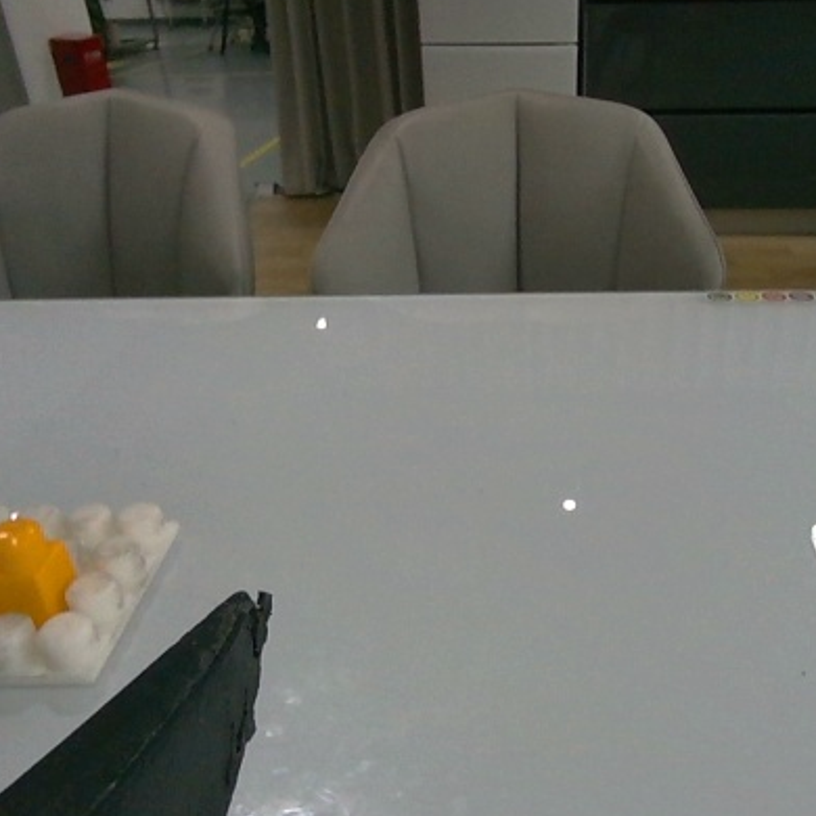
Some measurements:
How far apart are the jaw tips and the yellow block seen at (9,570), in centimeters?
42.6 centimeters
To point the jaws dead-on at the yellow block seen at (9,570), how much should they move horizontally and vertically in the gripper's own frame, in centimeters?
left: 26.5 centimeters; down: 21.7 centimeters
